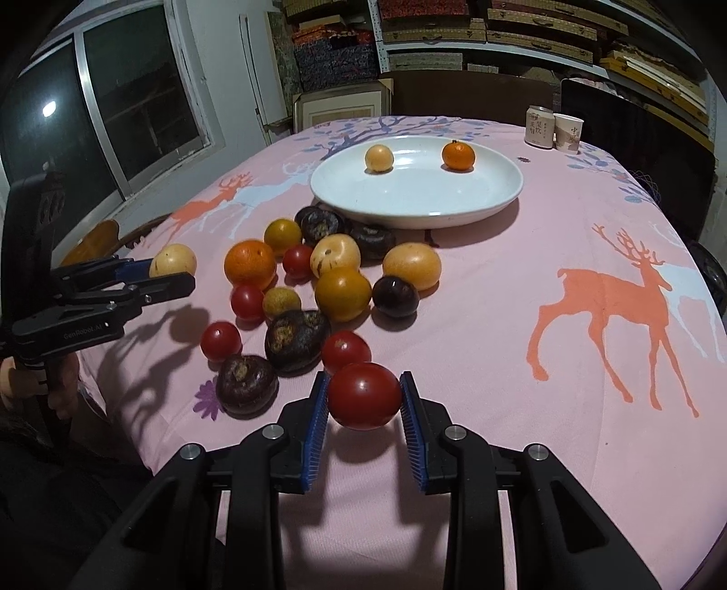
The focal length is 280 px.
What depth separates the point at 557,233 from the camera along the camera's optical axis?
0.775ft

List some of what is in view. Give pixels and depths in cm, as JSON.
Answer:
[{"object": "white plate", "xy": [409, 204], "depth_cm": 29.1}, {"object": "tomato", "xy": [365, 396], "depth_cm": 10.2}, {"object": "can", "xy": [540, 127], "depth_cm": 39.9}, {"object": "paper cup", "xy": [569, 133], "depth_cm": 37.5}]

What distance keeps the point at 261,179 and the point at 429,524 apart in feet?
1.676

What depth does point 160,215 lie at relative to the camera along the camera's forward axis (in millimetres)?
1017

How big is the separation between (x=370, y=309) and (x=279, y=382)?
0.083m

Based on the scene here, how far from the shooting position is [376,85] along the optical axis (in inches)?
44.59

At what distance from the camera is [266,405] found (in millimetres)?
162

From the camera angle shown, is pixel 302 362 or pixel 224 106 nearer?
pixel 302 362

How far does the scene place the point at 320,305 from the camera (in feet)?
0.620

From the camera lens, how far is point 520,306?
18.5 cm

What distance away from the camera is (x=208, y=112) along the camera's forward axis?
103.8 centimetres

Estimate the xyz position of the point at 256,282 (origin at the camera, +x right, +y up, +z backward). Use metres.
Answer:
(-0.089, 0.022, -0.216)

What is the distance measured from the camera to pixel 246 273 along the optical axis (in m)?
0.211

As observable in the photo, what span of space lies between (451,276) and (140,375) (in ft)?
0.929

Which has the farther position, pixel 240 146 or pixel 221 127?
pixel 240 146

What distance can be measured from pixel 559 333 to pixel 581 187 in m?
0.313

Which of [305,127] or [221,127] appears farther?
[305,127]

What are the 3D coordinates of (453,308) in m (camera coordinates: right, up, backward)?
(0.063, 0.001, -0.195)
